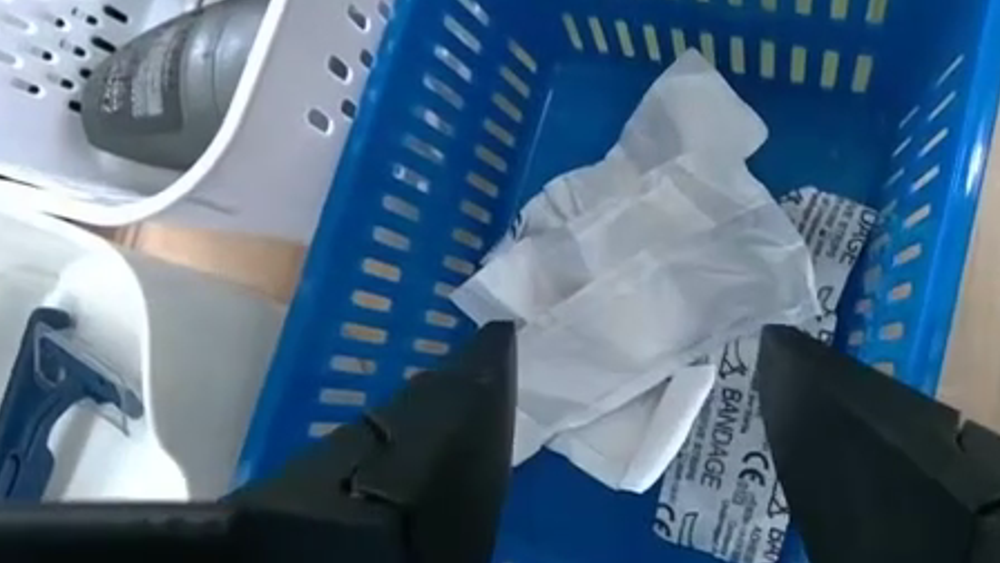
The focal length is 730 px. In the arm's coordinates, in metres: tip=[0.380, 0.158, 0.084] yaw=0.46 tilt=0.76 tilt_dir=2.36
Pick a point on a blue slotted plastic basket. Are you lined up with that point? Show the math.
Blue slotted plastic basket: pixel (847, 3)
Spot straight below the gripper: (696, 415)
Offset right in the picture: about 0.039 m
Offset up in the picture: about 0.073 m
Picture right, in the arm's axes = (cos(yaw), sin(yaw)) = (cos(0.46), sin(0.46)) = (0.896, 0.444)
Picture up, in the arm's axes = (-sin(yaw), cos(yaw)) = (-0.444, 0.896)
Move = offset right * picture right + offset up * picture up = 0.039 * (0.896, 0.444) + 0.073 * (-0.444, 0.896) = (0.003, 0.083) m
Goal = tip + move = (0.380, 0.158) + (0.003, 0.083) = (0.383, 0.241) m
Distance to move = sqrt(0.003^2 + 0.083^2) = 0.083 m
Lined up (within 0.02 m)? 0.083 >= 0.02, so no
